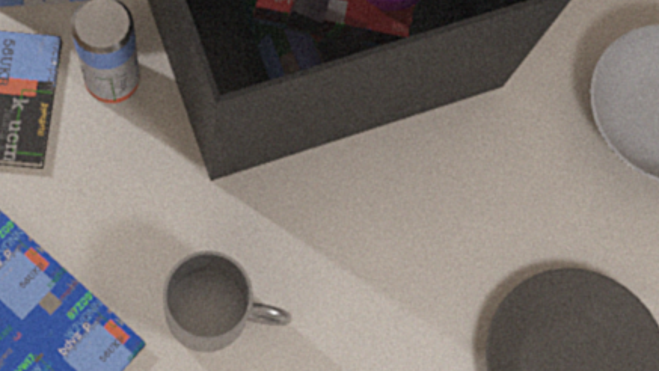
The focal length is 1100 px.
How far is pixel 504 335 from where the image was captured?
100.2 cm

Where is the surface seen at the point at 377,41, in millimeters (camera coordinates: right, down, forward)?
(43, -128, 977)

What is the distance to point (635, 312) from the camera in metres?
1.018

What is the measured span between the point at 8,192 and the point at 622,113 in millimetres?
588

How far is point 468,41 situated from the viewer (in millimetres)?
892

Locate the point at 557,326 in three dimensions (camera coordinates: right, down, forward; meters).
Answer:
(0.204, 0.126, 1.021)

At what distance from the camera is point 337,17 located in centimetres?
92.7

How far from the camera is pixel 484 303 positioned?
102.2 cm

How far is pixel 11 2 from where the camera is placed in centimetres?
102.9

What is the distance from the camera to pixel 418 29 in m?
1.083

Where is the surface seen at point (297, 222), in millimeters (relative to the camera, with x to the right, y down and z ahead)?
(-29, 34, 1021)

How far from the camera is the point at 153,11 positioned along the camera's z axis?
1.041m

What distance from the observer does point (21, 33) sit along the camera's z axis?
1018 millimetres
